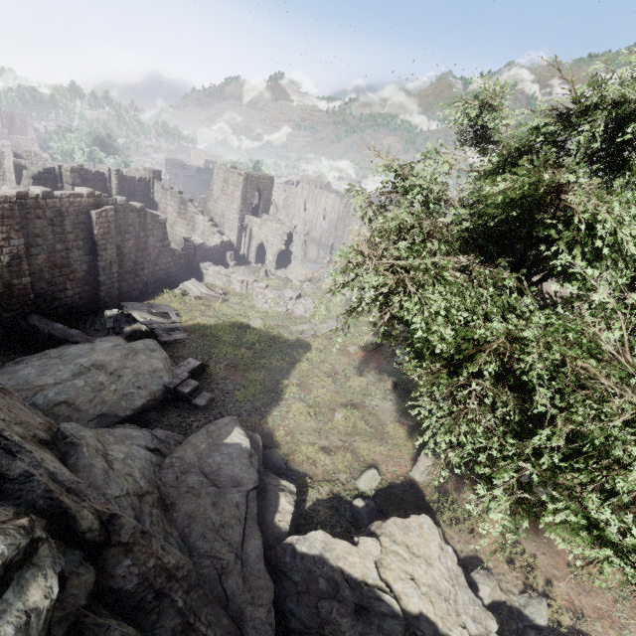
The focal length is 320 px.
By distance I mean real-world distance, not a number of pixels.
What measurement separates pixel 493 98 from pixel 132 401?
15855mm

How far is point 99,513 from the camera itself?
18.3 feet

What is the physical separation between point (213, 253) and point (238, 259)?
20.7 ft

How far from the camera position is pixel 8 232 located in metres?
14.8

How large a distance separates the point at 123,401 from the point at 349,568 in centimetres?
1044

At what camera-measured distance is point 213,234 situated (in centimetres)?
3291

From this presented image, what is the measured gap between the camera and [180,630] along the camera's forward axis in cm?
523

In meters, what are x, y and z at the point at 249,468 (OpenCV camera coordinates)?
(-2.15, 4.76, 10.05)

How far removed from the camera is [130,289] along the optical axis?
76.0 feet

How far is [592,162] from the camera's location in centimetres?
627

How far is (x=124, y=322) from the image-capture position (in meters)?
19.1

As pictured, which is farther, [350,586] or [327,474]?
[327,474]

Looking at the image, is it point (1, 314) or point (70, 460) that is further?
point (1, 314)

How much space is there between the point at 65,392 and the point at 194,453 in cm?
615

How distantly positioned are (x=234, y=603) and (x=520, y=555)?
8955mm

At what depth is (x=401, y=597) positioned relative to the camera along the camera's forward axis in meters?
7.34

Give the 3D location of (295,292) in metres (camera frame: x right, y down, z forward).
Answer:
(-1.92, -2.18, 27.33)

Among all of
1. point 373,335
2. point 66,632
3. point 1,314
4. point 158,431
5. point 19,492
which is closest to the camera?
point 66,632

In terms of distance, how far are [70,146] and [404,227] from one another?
88528mm

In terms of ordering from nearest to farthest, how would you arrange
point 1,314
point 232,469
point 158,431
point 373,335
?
point 232,469, point 158,431, point 1,314, point 373,335

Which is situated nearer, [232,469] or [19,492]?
[19,492]

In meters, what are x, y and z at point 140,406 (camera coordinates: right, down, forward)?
(-7.33, 3.68, 13.15)

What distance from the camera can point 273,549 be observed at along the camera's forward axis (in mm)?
8102
